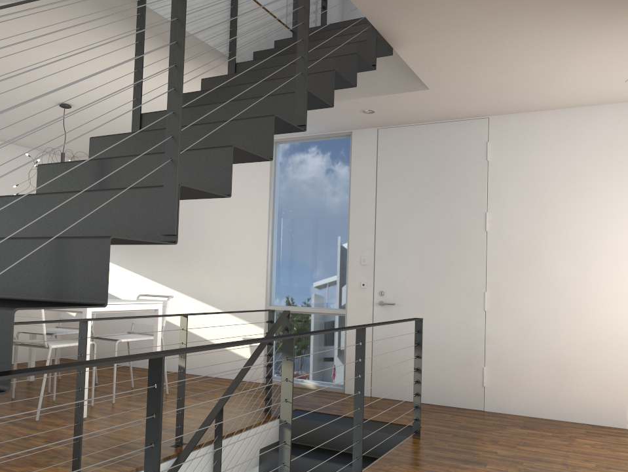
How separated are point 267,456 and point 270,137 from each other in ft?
7.69

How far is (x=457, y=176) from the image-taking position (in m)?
4.49

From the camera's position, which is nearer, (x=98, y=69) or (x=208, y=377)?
(x=98, y=69)

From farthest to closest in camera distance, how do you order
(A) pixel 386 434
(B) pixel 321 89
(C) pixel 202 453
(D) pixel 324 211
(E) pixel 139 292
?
(E) pixel 139 292
(D) pixel 324 211
(A) pixel 386 434
(C) pixel 202 453
(B) pixel 321 89

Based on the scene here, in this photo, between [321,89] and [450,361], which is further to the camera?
[450,361]

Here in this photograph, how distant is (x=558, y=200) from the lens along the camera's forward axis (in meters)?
4.15

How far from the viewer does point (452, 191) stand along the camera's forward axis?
4495 millimetres

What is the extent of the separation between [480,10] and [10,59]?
2743 millimetres

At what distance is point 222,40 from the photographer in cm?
337

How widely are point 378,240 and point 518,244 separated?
1.08 metres

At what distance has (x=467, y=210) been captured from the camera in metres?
4.43

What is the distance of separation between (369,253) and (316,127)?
1139 mm

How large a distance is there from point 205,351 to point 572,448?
129 inches

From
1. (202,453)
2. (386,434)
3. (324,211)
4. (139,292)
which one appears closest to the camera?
(202,453)

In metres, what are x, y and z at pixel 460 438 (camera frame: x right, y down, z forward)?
(0.88, 1.21, 3.45)

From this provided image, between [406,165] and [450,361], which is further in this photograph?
[406,165]

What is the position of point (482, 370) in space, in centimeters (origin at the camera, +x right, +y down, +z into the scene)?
(125, 99, 428)

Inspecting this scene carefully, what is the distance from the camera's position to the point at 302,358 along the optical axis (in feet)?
16.6

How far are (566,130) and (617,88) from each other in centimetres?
49

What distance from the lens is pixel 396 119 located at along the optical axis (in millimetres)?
4589

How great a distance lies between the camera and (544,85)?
3736mm

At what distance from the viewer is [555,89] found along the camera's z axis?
3.80m

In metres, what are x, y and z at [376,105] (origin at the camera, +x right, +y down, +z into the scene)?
(0.45, -0.94, 4.24)
